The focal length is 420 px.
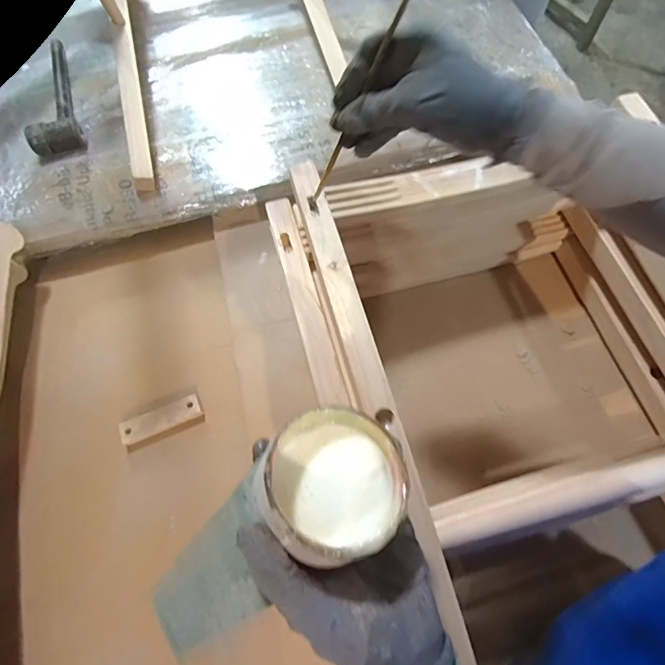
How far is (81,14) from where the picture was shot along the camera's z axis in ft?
2.950

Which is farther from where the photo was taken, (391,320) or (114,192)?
(114,192)

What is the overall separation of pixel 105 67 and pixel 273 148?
0.420 meters

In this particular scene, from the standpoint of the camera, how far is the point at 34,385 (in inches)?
24.99

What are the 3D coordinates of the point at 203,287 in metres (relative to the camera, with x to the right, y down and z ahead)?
(-0.214, -0.075, 0.688)

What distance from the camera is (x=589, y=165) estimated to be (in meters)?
0.273

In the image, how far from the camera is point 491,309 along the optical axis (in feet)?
2.102

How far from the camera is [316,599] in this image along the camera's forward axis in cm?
21.3

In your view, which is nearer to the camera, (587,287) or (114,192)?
(587,287)

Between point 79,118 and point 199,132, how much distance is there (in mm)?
240

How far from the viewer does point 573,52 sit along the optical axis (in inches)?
75.12

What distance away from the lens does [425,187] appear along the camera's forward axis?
48.9cm

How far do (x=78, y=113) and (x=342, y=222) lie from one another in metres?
0.635

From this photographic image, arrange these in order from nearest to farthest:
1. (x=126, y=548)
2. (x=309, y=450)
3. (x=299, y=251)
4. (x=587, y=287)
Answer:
(x=309, y=450) → (x=299, y=251) → (x=126, y=548) → (x=587, y=287)

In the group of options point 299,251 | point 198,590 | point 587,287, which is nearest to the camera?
point 198,590

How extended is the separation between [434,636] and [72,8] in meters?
1.267

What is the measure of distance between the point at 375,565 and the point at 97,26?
3.718 feet

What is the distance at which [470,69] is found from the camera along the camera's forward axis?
265mm

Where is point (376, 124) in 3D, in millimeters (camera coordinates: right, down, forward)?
(33, -154, 307)

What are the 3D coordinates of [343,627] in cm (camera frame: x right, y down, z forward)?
(0.6, 14.9, 21.0)

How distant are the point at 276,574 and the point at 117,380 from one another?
52.2cm

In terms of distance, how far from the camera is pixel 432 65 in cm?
27.0

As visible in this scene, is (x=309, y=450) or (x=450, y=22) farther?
(x=450, y=22)
